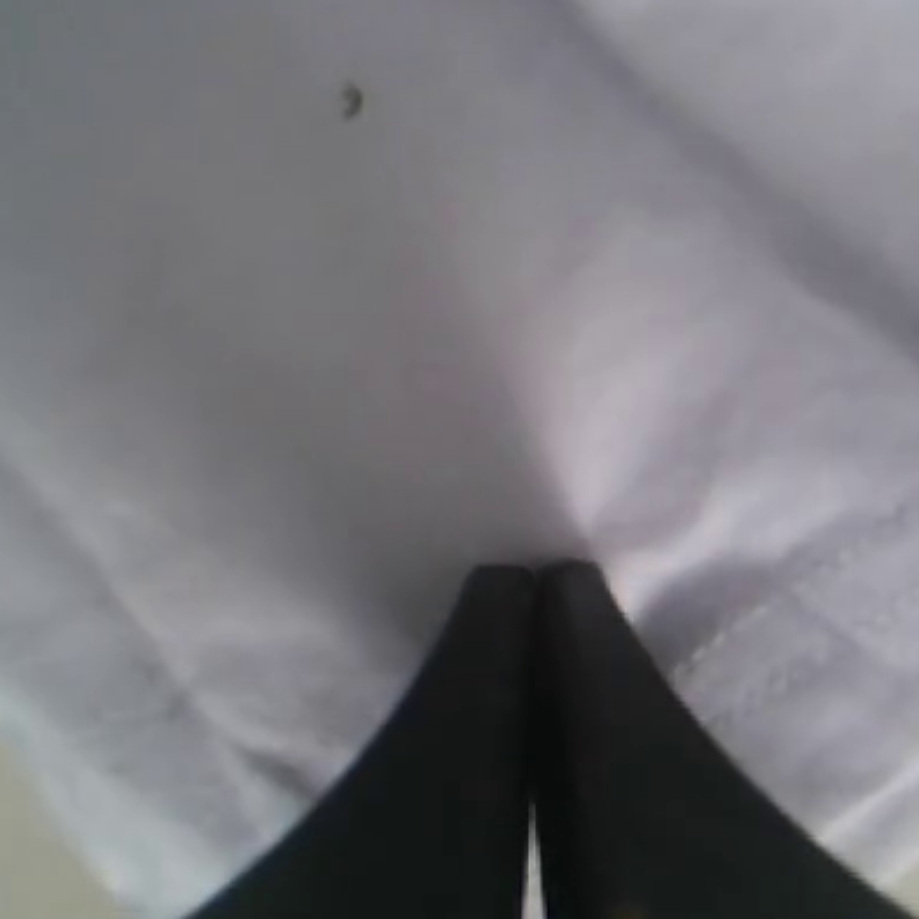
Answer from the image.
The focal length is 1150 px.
How much should the claw move across and up or down to aim at the stitched hem near (889, 541)? A rough figure will do. Answer in a sentence.
That's 36 millimetres right and 14 millimetres up.
